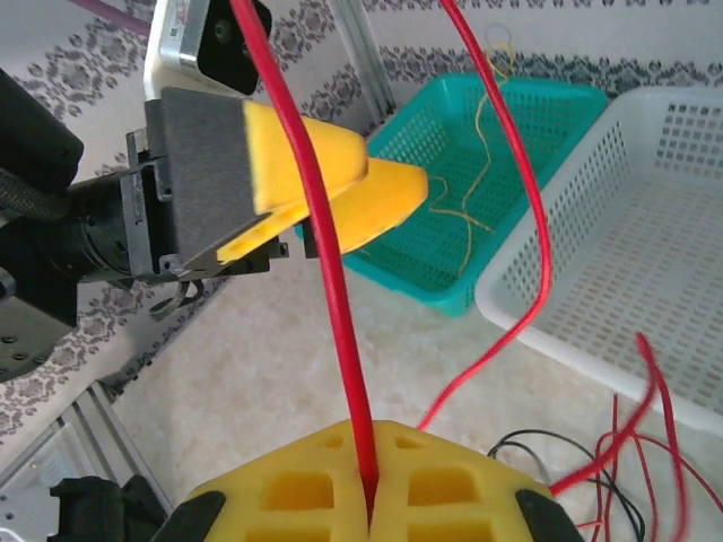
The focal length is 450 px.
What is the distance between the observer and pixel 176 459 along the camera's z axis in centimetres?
56.5

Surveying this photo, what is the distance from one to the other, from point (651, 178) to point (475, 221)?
21.6 centimetres

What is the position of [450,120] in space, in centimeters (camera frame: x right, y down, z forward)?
(14.0, -24.7, 70.3)

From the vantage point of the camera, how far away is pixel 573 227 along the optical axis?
498mm

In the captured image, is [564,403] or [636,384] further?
[564,403]

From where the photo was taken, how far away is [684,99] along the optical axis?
0.477 metres

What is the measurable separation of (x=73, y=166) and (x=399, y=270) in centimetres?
44.5

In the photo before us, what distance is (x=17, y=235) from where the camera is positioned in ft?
0.708

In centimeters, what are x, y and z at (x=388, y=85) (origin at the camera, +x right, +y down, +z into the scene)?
(5.2, -37.5, 87.1)

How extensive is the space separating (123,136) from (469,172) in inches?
19.62

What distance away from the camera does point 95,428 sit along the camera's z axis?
0.649 meters

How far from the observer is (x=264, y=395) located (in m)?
0.573

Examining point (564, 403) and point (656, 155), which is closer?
point (564, 403)

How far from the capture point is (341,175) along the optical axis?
14.0cm

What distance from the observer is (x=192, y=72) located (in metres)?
0.193

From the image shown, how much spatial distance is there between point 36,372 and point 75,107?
1.257 ft

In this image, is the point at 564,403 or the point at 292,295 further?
the point at 292,295

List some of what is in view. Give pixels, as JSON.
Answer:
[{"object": "red cable", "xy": [338, 294]}]
